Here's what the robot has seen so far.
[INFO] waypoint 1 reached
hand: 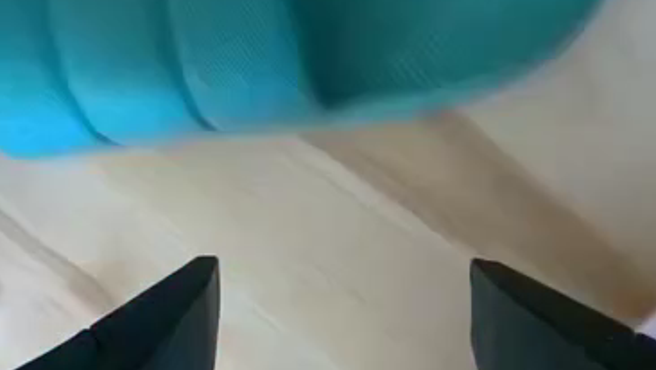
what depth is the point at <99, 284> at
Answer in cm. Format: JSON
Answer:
{"result_cm": 19.9}
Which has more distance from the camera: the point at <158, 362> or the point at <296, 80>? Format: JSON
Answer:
{"result": "point at <296, 80>"}
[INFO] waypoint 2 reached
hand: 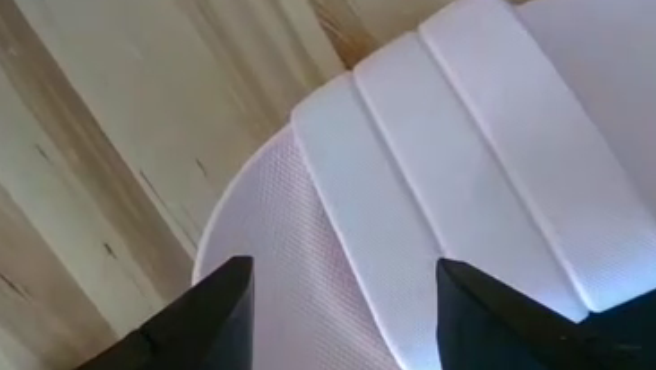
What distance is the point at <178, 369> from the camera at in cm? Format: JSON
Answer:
{"result_cm": 6.3}
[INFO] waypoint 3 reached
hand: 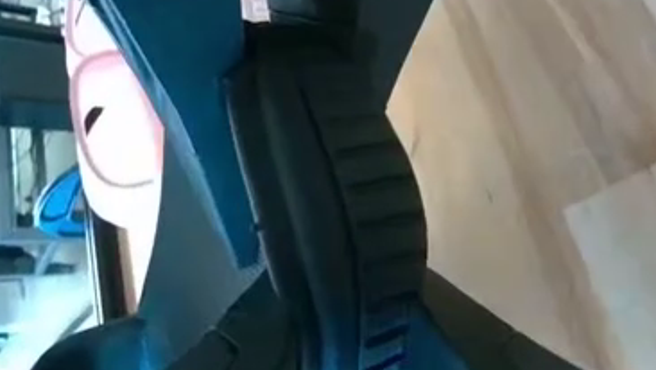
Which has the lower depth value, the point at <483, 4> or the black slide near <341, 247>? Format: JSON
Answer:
{"result": "black slide near <341, 247>"}
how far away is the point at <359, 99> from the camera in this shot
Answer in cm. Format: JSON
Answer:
{"result_cm": 9.4}
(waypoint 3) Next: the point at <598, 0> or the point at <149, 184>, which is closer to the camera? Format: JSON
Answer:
{"result": "point at <598, 0>"}
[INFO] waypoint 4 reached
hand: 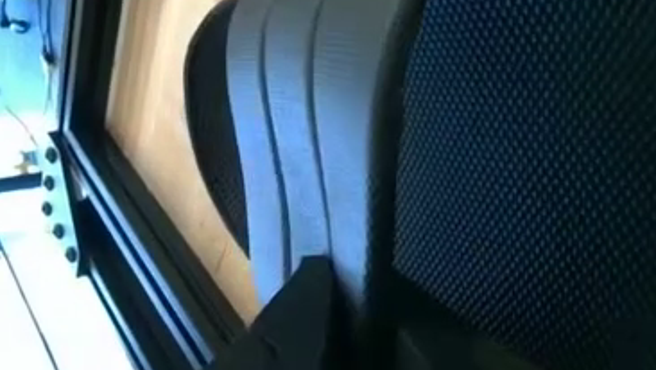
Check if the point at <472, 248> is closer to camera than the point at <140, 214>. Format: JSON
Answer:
{"result": true}
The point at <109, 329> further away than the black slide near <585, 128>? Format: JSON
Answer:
{"result": true}
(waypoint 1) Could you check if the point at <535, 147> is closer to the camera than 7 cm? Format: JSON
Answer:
{"result": false}
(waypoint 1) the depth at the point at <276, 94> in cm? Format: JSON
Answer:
{"result_cm": 12.2}
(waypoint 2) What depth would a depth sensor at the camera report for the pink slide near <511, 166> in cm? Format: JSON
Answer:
{"result_cm": 14.6}
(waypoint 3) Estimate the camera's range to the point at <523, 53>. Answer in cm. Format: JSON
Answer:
{"result_cm": 17.8}
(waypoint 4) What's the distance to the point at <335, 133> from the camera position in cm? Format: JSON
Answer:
{"result_cm": 8.8}
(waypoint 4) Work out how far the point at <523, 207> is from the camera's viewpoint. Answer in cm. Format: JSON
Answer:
{"result_cm": 12.0}
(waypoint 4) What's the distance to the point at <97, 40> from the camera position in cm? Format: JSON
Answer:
{"result_cm": 26.7}
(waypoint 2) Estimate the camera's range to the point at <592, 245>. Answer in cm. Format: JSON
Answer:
{"result_cm": 14.0}
